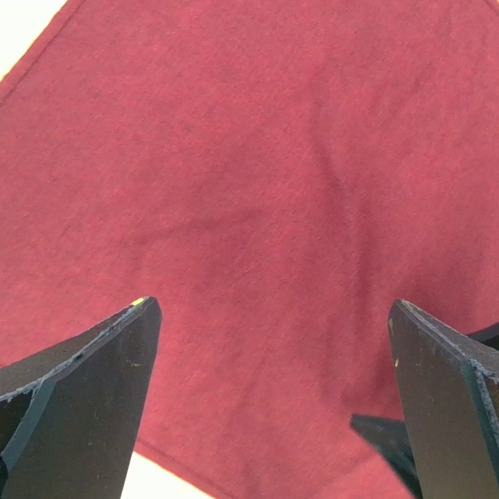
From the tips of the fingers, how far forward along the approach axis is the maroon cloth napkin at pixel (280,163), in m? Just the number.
0.202
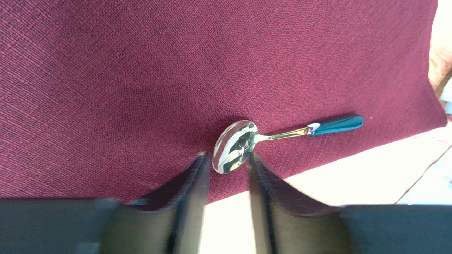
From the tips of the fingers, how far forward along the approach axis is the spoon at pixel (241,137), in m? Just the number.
0.015
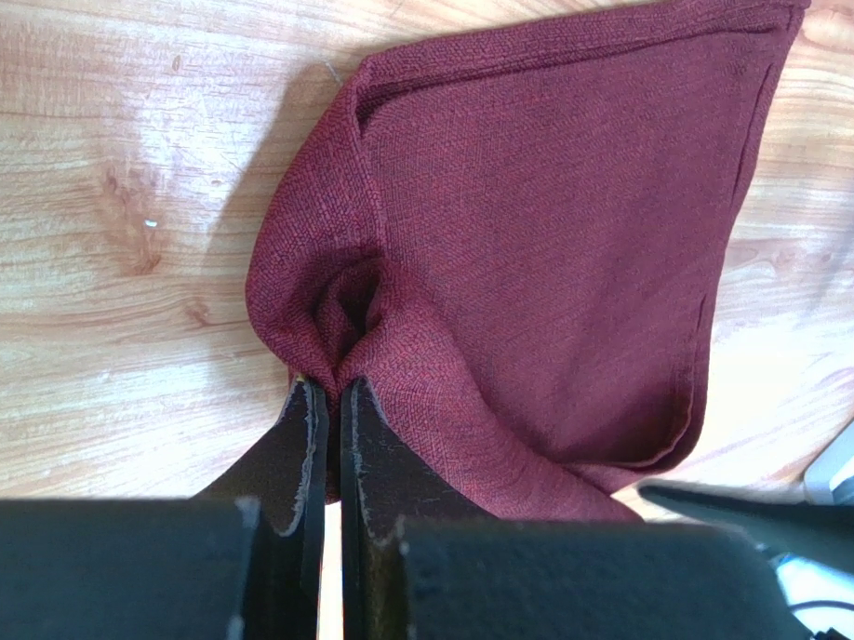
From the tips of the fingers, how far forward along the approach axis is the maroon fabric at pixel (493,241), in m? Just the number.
0.053
